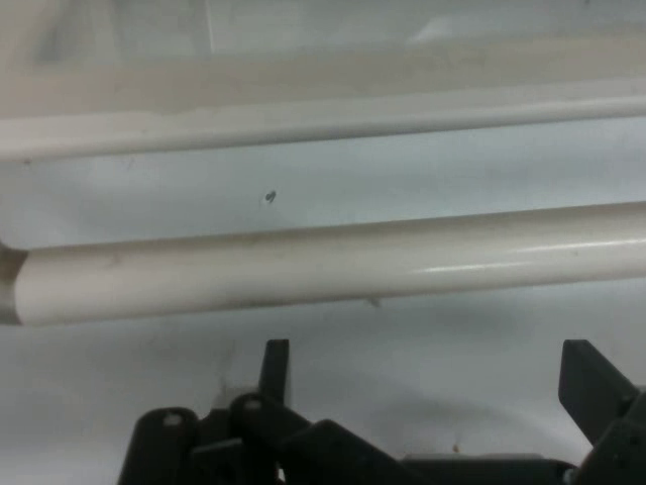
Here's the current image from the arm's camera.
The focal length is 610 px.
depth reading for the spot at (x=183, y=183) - 30.3 centimeters
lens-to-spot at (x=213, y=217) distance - 29.7 centimeters
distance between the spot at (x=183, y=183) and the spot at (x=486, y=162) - 14.9 centimeters
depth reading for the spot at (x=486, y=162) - 29.8 centimeters
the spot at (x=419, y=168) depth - 29.9 centimeters
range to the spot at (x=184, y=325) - 28.8 centimeters
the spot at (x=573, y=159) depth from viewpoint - 29.8 centimeters
